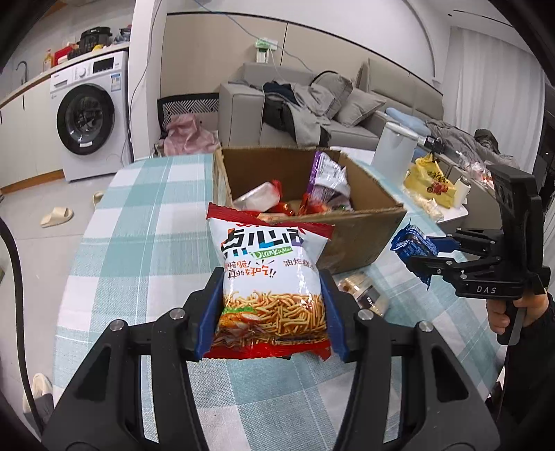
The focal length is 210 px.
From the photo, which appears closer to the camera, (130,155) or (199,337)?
(199,337)

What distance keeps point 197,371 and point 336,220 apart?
0.759ft

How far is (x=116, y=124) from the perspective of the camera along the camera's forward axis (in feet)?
4.055

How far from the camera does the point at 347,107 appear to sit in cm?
182.7

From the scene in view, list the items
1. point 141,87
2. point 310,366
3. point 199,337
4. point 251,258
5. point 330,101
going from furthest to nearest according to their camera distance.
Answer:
1. point 330,101
2. point 141,87
3. point 310,366
4. point 251,258
5. point 199,337

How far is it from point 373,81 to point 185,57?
7.453 feet

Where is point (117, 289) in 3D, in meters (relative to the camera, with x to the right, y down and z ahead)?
(-0.221, 0.103, 0.234)

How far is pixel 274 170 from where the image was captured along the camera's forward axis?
0.385 meters

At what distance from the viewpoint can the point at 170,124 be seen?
6.250 ft

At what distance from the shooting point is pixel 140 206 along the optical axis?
381 mm

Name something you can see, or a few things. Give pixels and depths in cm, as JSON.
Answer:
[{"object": "open cardboard box", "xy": [361, 226], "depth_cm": 25.1}, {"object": "sofa", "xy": [352, 135], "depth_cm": 171.1}, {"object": "checked tablecloth", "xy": [146, 222], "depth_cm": 35.0}]

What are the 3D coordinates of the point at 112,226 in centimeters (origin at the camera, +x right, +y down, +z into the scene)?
(-30.4, 1.6, 32.4)

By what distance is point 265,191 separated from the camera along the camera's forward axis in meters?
0.273

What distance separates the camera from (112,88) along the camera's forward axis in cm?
104.3

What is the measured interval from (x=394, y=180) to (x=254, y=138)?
1067 millimetres

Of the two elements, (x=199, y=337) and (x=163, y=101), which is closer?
(x=199, y=337)

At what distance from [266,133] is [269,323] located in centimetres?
161.9

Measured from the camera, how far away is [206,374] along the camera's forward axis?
0.182 metres
